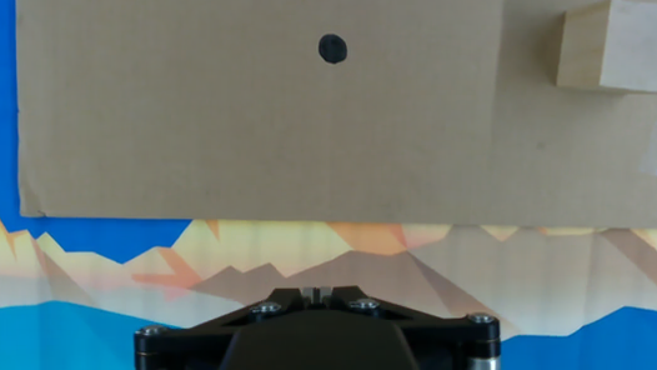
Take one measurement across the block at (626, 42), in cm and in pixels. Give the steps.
Actual span: about 6.0 cm
Opposite edges: (623, 92), (630, 2)
Apparent span = sqrt((630 - 623)^2 + (92 - 2)^2) = 90 px
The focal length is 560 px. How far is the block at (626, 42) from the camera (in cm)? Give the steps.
Depth = focal length * actual span / apparent span = 560 * 6.0 / 90 = 37.3 cm
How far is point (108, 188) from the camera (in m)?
0.426
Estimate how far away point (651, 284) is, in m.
0.470
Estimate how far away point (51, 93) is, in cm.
41.6
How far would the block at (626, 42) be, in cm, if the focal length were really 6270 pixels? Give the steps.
Depth = focal length * actual span / apparent span = 6270 * 6.0 / 90 = 418.0 cm
